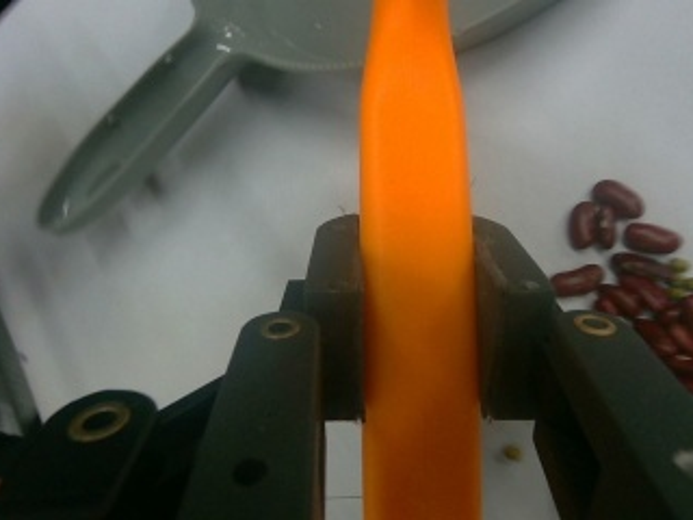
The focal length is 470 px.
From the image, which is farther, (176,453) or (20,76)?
(20,76)

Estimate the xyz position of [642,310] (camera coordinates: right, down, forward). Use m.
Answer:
(0.091, 0.016, 0.139)

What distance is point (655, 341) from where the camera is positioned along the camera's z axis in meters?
0.14

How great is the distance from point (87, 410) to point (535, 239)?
0.14 metres

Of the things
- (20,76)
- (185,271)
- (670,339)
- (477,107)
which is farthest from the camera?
(20,76)

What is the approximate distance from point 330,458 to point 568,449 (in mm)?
114

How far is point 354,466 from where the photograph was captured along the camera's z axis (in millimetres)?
161

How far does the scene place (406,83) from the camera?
0.08 meters

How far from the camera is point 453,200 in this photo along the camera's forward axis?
0.249ft

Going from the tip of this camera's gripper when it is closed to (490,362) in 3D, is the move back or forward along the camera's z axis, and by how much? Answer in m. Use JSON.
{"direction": "back", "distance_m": 0.039}

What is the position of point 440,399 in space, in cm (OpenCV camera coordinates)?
(1.5, 2.2, 7.4)

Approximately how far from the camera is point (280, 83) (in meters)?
0.21

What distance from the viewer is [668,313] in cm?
13.6

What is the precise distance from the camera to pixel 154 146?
18.8 cm

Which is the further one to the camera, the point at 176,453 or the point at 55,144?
the point at 55,144

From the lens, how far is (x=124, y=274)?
0.717ft

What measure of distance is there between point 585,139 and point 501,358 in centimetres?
11.9

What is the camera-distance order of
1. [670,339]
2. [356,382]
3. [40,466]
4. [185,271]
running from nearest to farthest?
[40,466] < [356,382] < [670,339] < [185,271]

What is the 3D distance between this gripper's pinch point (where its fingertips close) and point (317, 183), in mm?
95

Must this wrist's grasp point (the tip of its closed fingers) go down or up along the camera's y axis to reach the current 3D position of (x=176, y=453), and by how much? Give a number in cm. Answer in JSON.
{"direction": "down", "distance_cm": 2.0}

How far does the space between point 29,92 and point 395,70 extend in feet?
0.92

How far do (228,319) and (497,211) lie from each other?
0.11 m

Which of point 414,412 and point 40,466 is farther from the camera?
point 414,412

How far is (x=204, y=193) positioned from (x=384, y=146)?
154 millimetres

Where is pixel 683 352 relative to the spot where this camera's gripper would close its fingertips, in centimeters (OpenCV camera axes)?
(8.4, 2.1, 2.1)

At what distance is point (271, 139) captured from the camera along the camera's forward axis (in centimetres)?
20.7

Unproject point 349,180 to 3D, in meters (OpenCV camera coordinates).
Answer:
(0.002, -0.032, 0.188)
